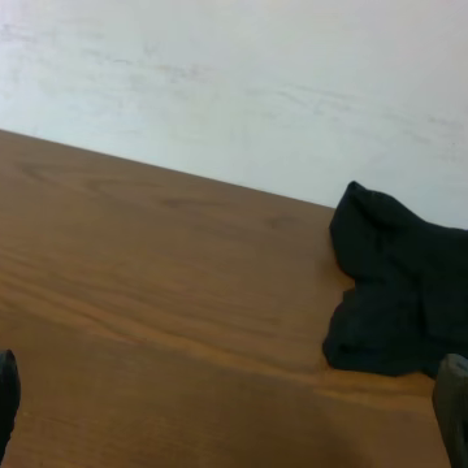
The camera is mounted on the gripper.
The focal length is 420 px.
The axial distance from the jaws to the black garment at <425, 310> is 25 cm.
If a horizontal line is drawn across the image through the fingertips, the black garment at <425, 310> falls above it.
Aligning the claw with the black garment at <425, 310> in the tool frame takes 18 cm right and 15 cm down.
